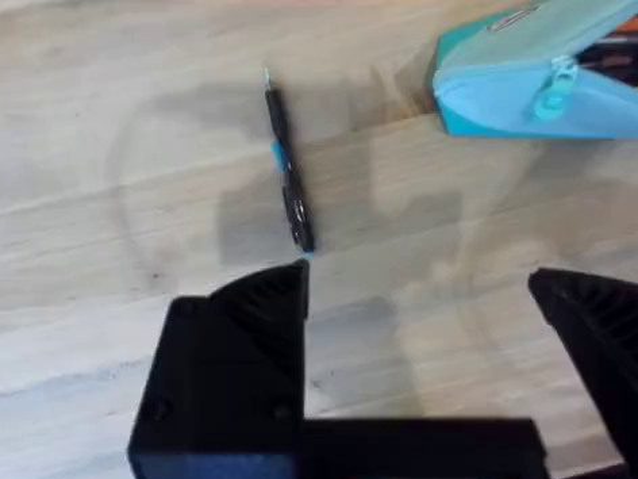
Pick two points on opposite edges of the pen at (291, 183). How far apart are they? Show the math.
Actual size: about 14.9 cm
Opposite edges: (266, 69), (307, 254)
Size in pixels = sqrt((307 - 266)^2 + (254 - 69)^2) = 189 px
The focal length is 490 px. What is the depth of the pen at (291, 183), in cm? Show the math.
Distance = focal length * actual size / size in pixels = 490 * 14.9 / 189 = 38.6 cm
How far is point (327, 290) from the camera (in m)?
0.409
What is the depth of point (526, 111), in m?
0.329
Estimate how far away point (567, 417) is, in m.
0.443
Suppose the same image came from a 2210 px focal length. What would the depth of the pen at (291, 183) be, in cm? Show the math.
Distance = focal length * actual size / size in pixels = 2210 * 14.9 / 189 = 174.2 cm
